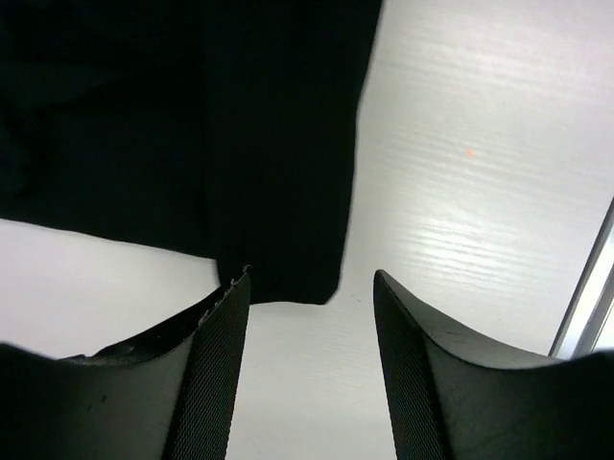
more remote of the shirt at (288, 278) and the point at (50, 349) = the point at (50, 349)
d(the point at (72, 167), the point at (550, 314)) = 32.3 cm
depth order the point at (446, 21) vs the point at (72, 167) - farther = the point at (72, 167)
